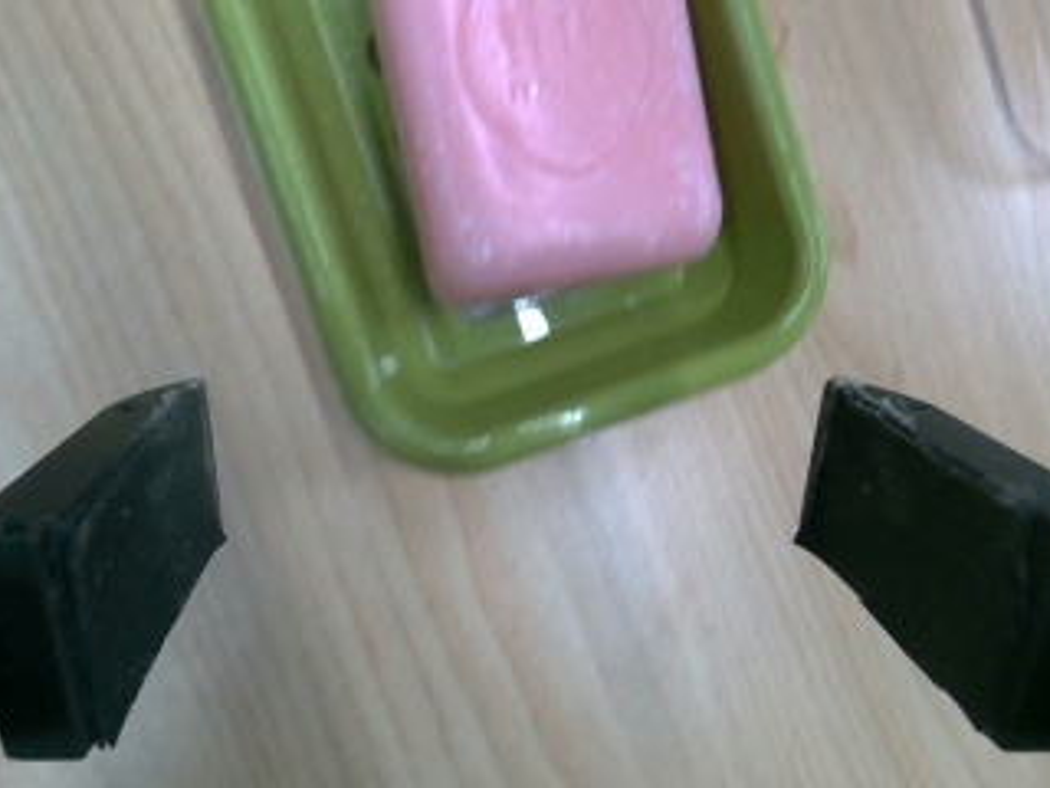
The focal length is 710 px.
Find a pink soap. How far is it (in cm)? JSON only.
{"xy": [543, 139], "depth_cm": 11.2}
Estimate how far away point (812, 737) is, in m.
0.170
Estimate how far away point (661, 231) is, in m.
0.116
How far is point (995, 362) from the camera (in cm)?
17.4
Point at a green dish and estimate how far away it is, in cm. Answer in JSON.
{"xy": [500, 395], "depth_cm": 12.5}
